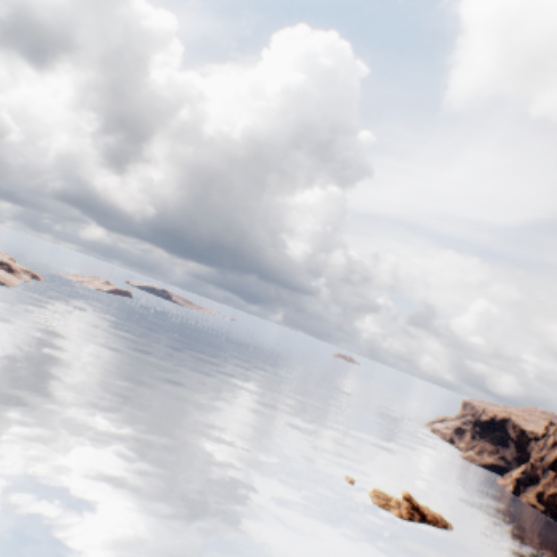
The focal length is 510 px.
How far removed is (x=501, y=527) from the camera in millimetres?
75795

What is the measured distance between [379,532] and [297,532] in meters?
12.1

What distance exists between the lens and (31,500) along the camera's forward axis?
36.4 meters

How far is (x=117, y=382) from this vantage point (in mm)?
75033

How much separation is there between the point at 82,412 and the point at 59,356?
22783mm

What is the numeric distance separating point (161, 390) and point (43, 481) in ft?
134

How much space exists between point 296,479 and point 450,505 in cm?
2837

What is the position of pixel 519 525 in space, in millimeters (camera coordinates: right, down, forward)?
(35096, 36066, 80365)

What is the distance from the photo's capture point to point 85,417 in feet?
184

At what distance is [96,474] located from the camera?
144 ft

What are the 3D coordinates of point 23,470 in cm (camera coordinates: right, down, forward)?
(-1983, 1469, 4000)

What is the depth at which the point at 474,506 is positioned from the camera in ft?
268

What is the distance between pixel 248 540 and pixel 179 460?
550 inches

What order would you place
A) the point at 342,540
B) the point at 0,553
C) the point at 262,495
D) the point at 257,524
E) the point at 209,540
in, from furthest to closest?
the point at 262,495 > the point at 342,540 > the point at 257,524 > the point at 209,540 > the point at 0,553

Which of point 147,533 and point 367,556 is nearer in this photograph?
point 147,533

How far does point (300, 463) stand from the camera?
6951 centimetres

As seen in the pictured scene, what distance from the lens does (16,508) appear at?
34754mm

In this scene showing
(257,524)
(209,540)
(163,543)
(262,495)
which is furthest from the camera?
(262,495)

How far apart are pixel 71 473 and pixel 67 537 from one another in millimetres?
9177

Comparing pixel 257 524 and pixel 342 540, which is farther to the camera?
pixel 342 540

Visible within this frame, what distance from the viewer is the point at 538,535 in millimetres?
79077

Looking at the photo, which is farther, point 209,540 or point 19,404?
point 19,404

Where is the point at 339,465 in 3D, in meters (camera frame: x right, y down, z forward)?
(8.34, 26.37, 75.89)
